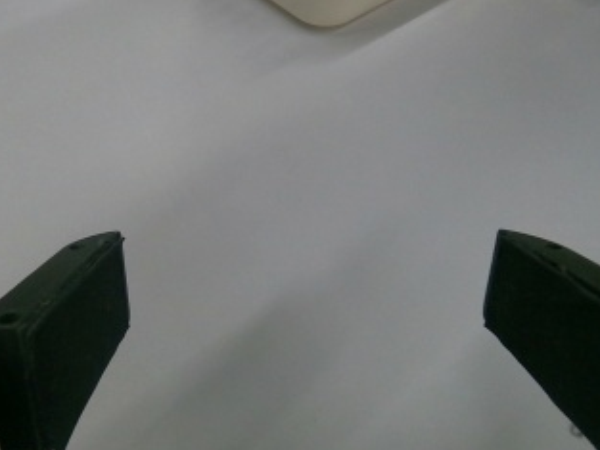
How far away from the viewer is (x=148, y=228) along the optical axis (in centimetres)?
16.4

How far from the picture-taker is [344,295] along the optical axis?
5.98 inches

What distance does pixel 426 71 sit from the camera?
0.219m

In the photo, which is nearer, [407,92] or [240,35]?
[407,92]

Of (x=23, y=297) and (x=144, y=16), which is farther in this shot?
(x=144, y=16)

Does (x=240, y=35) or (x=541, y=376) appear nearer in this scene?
(x=541, y=376)

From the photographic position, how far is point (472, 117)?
202 mm

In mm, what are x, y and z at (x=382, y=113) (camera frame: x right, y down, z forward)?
(39, -53, 202)

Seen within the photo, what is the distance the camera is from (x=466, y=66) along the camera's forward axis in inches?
8.74

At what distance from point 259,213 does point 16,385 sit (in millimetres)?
119

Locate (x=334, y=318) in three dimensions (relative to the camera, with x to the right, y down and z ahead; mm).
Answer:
(12, 33, 147)

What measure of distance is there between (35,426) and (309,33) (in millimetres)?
228

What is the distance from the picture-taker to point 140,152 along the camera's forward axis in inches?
7.31

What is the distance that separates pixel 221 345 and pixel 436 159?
4.73 inches

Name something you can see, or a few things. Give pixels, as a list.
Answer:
- tub [328, 6]

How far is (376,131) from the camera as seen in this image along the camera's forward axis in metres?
0.196

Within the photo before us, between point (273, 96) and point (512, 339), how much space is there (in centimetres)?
15.6

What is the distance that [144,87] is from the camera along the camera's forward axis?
0.210 meters
